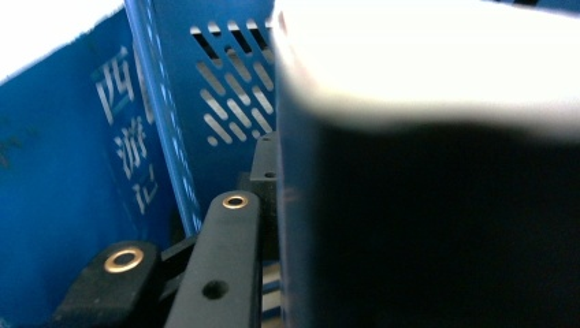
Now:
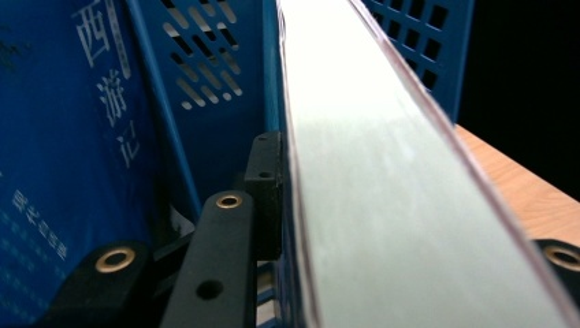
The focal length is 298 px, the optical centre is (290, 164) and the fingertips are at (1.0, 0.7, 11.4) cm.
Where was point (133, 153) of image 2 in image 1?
[150, 196]
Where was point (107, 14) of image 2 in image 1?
[134, 60]
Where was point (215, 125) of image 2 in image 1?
[240, 161]
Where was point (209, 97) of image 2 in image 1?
[237, 134]
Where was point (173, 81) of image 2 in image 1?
[200, 116]
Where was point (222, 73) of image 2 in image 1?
[253, 111]
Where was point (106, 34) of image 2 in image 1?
[130, 82]
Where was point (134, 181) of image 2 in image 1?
[148, 227]
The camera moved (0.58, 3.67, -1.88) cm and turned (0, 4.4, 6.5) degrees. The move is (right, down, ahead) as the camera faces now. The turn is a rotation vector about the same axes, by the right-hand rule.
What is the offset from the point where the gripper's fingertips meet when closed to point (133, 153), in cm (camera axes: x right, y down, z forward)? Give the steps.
Same point in image 1: (150, 196)
Lens distortion: small
Corrected for the turn = (150, 196) rotated by (0, -4.4, -6.5) degrees = (126, 215)
Parallax in y = 215 - 153 = 62 px
Pixels from centre = 215 - 164 = 51 px
Depth = (focal length * move down - pixels from centre * move ahead) / parallax = (298 * 3.67 - 51 * (-1.88)) / 62 = (1093.66 - (-95.88)) / 62 = 1189.54 / 62 = 19.2 cm
Right of the camera = (x - centre x) * depth / focal length = (133 - 290) * 19.2 / 298 = -10.1 cm
Down from the camera = (y - centre y) * depth / focal length = (153 - 164) * 19.2 / 298 = -0.7 cm
From the fingertips = (right, down, depth) - fingertips = (-10.1, -0.7, 19.2) - (1.0, 0.7, 11.4) = (-11.1, -1.4, 7.8) cm
Between the fingers? no
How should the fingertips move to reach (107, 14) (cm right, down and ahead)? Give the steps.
Same point in image 1: (134, 60)
Lens distortion: small
Corrected for the turn = (134, 60) rotated by (0, -4.4, -6.5) degrees = (92, 76)
Parallax in y = 76 - 14 = 62 px
Pixels from centre = 76 - 164 = -88 px
Depth = (focal length * move down - pixels from centre * move ahead) / parallax = (298 * 3.67 - (-88) * (-1.88)) / 62 = (1093.66 - 165.44) / 62 = 928.22 / 62 = 15.0 cm
Right of the camera: about -9.4 cm
Down from the camera: about -7.7 cm
From the fingertips = (right, down, depth) - fingertips = (-9.4, -7.7, 15.0) - (1.0, 0.7, 11.4) = (-10.4, -8.4, 3.6) cm
Between the fingers? no
